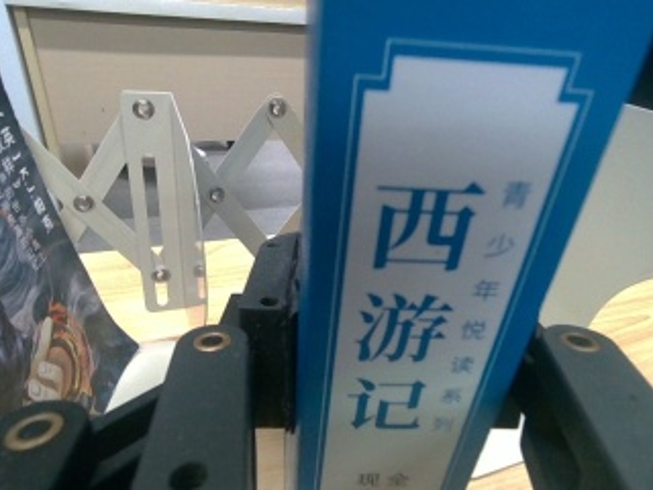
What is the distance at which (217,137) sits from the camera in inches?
57.00

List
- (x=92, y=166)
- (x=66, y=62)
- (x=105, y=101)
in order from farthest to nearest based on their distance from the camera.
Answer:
(x=105, y=101), (x=66, y=62), (x=92, y=166)

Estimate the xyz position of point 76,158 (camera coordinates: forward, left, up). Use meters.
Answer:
(1.487, 0.854, 0.296)

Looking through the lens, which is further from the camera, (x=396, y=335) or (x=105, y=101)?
(x=105, y=101)

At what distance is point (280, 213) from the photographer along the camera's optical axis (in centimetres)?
175.4

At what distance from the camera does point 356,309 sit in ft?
0.203

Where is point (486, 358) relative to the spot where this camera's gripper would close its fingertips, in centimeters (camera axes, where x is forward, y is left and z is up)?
(-4.5, -1.6, -1.1)

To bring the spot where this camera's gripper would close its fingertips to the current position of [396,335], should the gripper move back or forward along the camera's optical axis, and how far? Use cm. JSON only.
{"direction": "back", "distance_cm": 4.8}

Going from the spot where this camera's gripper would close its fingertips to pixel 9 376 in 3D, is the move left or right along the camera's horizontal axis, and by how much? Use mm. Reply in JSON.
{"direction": "left", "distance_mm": 130}

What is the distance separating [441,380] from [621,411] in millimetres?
24

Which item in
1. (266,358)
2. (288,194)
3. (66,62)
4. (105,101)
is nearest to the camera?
(266,358)

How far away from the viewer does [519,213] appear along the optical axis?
5.5cm

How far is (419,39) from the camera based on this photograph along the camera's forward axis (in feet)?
0.143

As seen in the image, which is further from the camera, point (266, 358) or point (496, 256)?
point (266, 358)

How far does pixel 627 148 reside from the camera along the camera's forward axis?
0.213m

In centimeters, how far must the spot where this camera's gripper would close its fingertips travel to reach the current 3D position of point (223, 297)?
23.3

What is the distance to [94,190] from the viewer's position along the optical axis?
0.225m

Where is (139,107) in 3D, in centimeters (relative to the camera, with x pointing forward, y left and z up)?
(21.1, 9.0, 6.7)

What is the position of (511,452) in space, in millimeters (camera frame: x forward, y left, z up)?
(239, -100, -112)

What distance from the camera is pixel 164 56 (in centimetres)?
125.4

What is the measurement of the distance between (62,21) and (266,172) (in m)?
1.040

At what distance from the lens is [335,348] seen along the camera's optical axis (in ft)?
0.216

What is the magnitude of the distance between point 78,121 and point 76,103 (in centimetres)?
5.5

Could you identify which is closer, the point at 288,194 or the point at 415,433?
the point at 415,433

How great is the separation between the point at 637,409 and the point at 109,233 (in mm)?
242

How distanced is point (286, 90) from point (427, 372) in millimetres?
1463

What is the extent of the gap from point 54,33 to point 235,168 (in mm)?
1220
